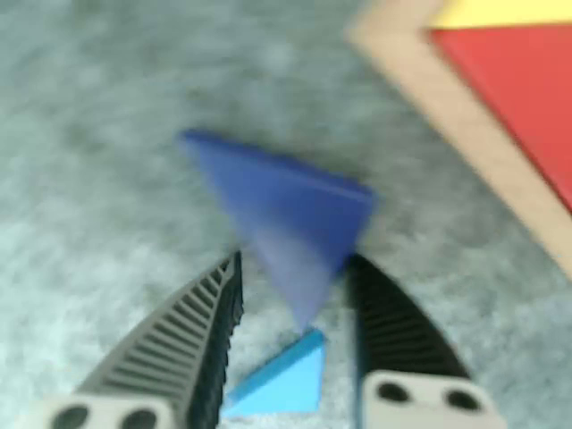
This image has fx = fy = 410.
| the dark blue triangle at pixel x=287, y=202 to the spot at pixel x=270, y=36 dist | 1.5 inches |
| the dark blue triangle at pixel x=287, y=202 camera distance | 3.9 inches |
| the spot at pixel x=535, y=323 z distance from camera | 5.7 inches |
| distance from camera to the spot at pixel x=148, y=159 | 3.9 inches |
| more remote of the spot at pixel x=307, y=304 and the spot at pixel x=270, y=36 | The spot at pixel x=307, y=304 |
| farther target (the spot at pixel x=453, y=49, the spot at pixel x=479, y=252) | The spot at pixel x=479, y=252 |
| the spot at pixel x=378, y=385 camera distance | 2.9 inches |
